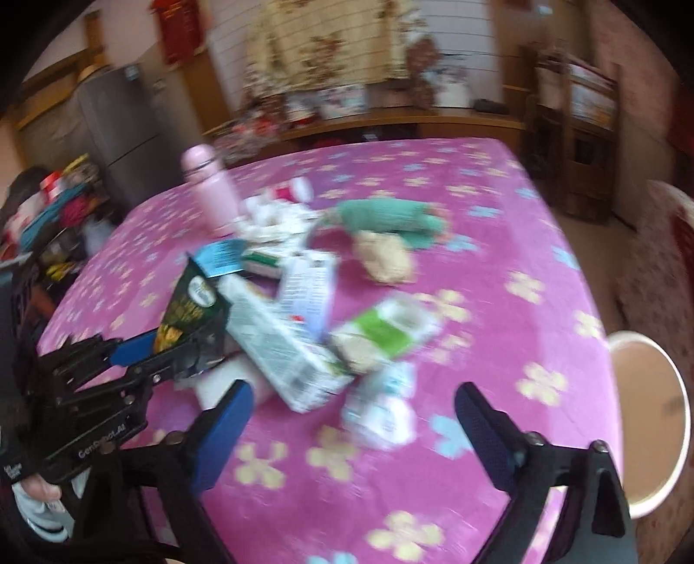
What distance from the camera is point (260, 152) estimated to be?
128.2cm

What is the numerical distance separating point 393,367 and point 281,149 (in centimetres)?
148.3

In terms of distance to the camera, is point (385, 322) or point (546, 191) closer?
point (385, 322)

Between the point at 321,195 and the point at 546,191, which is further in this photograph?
the point at 546,191

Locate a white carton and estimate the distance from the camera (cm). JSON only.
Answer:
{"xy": [282, 347], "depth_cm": 16.4}

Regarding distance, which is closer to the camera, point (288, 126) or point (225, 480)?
point (225, 480)

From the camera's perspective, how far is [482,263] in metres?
0.261

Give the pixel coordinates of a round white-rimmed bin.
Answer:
(651,425)

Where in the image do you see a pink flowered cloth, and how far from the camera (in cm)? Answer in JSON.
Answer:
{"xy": [499, 269], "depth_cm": 25.1}

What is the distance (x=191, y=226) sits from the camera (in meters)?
0.506

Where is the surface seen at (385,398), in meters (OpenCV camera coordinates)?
(0.021, 0.058, 0.158)

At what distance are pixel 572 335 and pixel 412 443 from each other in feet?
0.580

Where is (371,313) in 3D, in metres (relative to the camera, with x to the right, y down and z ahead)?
(0.016, 0.007, 0.226)

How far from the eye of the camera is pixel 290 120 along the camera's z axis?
1230 mm

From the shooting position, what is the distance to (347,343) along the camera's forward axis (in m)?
0.208

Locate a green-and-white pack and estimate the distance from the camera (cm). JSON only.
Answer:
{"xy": [386, 330], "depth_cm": 20.9}

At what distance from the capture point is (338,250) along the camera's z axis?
319 mm

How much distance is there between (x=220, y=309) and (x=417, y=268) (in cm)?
20.0

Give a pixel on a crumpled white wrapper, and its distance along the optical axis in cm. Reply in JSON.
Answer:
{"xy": [378, 417], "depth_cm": 15.3}

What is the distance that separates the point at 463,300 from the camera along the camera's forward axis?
9.27 inches

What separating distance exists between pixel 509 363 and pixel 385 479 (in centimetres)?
13.0

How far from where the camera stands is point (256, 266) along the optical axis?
0.281 meters
